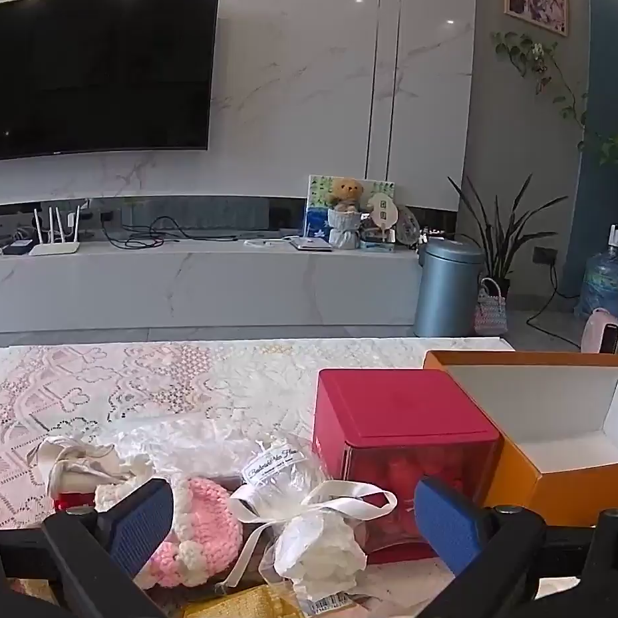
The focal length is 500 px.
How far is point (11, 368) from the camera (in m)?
0.620
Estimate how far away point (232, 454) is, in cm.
41.6
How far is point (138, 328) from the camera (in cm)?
185.9
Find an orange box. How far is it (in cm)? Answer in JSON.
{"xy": [595, 435], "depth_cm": 55.4}
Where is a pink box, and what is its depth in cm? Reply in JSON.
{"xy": [388, 429], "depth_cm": 33.6}
